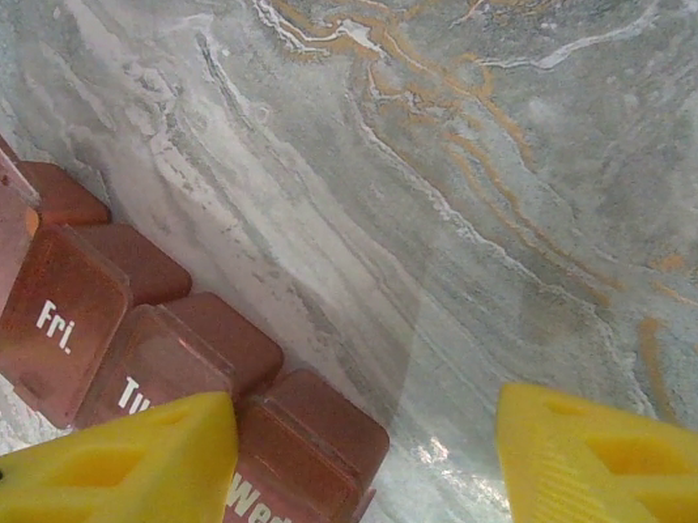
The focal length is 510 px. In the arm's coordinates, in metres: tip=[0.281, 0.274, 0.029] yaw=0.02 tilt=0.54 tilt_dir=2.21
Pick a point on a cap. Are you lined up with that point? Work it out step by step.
Cap: pixel (86, 275)
Where the gripper would land: (388, 384)
Gap right in the image ≈ -0.058 m
Gap up in the image ≈ 0.024 m
Image right, in the arm's axes = (cos(yaw), sin(yaw)) = (cos(0.02), sin(0.02)) = (1.000, 0.020)
Image up, in the arm's axes = (-sin(yaw), cos(yaw)) = (-0.020, 1.000)
Move = gap right × image right + gap up × image up = -0.058 × (1.000, 0.020) + 0.024 × (-0.020, 1.000) = (-0.058, 0.023) m
Target = tip + move = (0.281, 0.274) + (-0.058, 0.023) = (0.223, 0.297) m
Length of the move = √((-0.058)² + 0.023²) = 0.062 m
Lined up (within 0.02 m)? 0.062 ≥ 0.02, so no
